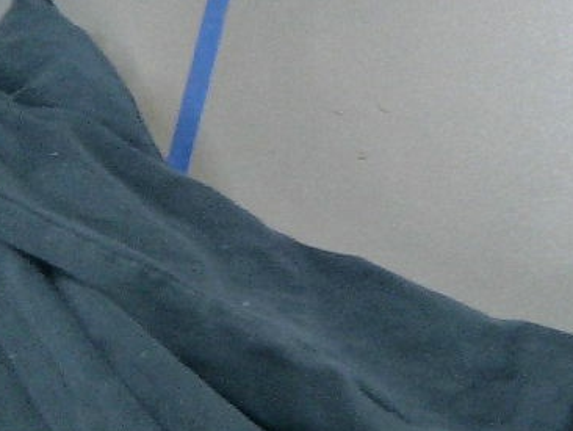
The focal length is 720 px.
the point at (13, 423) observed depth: 10.0 inches.
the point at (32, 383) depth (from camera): 9.8 inches.
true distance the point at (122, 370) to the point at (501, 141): 6.3 inches.
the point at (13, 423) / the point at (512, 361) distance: 6.8 inches.
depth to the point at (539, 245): 10.3 inches.
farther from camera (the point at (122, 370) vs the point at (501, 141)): The point at (501, 141).
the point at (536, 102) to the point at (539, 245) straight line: 2.2 inches.
